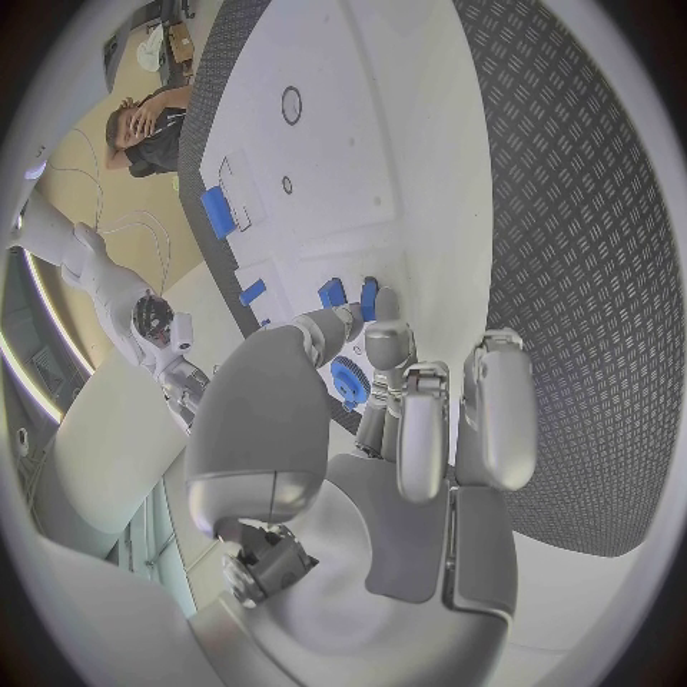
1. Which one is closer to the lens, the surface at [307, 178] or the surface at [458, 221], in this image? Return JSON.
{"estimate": "surface at [458, 221]"}
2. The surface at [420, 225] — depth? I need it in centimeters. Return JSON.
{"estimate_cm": 9.8}
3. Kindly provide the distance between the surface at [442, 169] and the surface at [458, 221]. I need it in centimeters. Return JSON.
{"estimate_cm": 2.3}
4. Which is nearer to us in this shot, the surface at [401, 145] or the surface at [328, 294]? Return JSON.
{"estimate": "surface at [401, 145]"}
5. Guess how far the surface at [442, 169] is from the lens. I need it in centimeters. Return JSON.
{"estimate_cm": 7.5}
